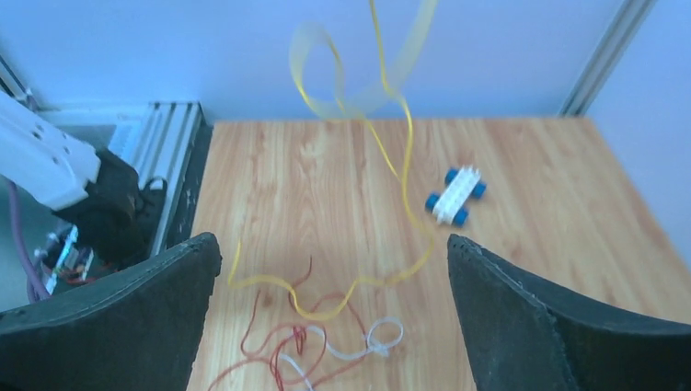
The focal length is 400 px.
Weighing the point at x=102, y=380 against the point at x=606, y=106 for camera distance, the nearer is the point at x=102, y=380.
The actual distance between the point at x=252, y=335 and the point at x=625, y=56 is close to 733 mm.
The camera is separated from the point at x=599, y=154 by 687 mm.
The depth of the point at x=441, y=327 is 489 mm.
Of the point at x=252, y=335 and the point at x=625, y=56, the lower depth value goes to the point at x=252, y=335.
